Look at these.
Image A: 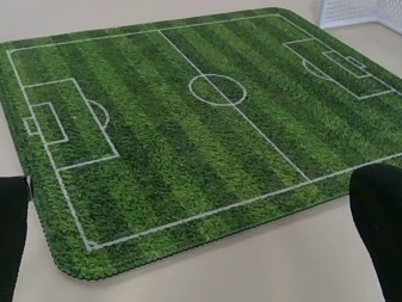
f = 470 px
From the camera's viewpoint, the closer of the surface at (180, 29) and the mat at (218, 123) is the mat at (218, 123).
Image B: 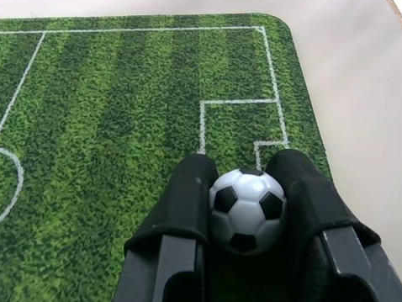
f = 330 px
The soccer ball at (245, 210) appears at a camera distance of 8 cm.
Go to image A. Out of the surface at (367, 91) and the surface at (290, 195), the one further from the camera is the surface at (367, 91).
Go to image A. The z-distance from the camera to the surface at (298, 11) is 38 cm.
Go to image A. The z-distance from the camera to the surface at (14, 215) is 9 cm.
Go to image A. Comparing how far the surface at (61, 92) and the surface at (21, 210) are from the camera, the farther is the surface at (61, 92).
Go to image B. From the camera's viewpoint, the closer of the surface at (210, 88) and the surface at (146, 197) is the surface at (146, 197).
